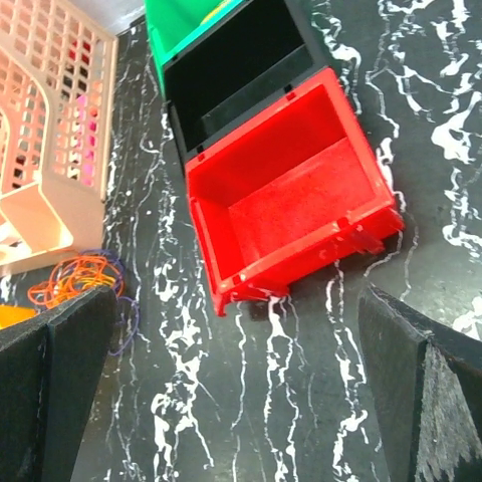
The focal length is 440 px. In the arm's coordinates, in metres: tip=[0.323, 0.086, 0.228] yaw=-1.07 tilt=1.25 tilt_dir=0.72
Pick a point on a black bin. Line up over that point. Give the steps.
Black bin: pixel (253, 57)
Where the gripper would land: (401, 343)
Gap right in the image ≈ -0.102 m
Gap up in the image ≈ 0.282 m
Image right, in the arm's axes = (cos(yaw), sin(yaw)) = (cos(-1.07), sin(-1.07)) = (0.480, -0.877)
Image up, in the arm's axes = (-sin(yaw), cos(yaw)) = (0.877, 0.480)
Move = gap right * image right + gap up * image up = -0.102 * (0.480, -0.877) + 0.282 * (0.877, 0.480) = (0.198, 0.225) m
New position = tip + move = (0.323, 0.086) + (0.198, 0.225) = (0.521, 0.311) m
Distance to move = sqrt(0.198^2 + 0.225^2) = 0.300 m
Lined up to begin with (within 0.02 m)? 0.300 >= 0.02, so no
